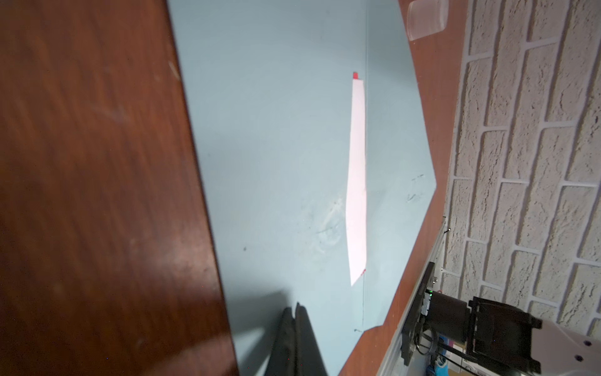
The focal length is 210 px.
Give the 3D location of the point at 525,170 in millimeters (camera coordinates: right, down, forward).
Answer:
(522, -55, 478)

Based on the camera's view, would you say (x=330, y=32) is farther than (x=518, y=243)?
No

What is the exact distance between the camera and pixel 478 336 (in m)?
0.29

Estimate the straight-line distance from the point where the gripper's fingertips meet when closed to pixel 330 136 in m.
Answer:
0.08

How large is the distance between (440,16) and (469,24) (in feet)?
1.56

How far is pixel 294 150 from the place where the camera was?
86 mm

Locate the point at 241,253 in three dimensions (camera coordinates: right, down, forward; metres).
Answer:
(-0.019, 0.019, 0.076)

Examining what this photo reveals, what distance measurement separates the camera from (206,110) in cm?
6.0

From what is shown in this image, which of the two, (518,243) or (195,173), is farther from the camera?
(518,243)

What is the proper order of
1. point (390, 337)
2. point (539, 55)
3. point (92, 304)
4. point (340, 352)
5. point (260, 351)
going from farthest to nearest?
point (539, 55), point (390, 337), point (340, 352), point (260, 351), point (92, 304)

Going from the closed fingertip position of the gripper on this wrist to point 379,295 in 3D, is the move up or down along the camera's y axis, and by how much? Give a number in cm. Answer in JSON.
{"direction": "down", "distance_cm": 3.6}

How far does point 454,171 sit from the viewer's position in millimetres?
567

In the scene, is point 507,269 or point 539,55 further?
point 507,269

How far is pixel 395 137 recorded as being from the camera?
0.18 m

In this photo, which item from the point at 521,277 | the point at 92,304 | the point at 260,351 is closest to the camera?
the point at 92,304

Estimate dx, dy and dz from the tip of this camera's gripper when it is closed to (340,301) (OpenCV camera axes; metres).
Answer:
(0.030, 0.013, 0.043)

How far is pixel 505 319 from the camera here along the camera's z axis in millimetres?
283

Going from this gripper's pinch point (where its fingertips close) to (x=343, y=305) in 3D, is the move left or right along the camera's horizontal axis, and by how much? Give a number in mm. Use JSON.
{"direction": "right", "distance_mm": 33}

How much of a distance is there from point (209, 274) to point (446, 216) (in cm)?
71.2

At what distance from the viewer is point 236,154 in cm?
6.9

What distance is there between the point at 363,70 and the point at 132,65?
114mm

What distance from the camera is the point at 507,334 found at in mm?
275

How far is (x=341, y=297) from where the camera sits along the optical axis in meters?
0.14

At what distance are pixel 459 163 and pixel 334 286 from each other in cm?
60.7

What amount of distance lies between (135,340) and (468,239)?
75.3 cm

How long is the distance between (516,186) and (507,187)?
15 millimetres

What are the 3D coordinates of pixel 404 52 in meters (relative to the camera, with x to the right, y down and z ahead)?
(0.093, -0.114, 0.180)
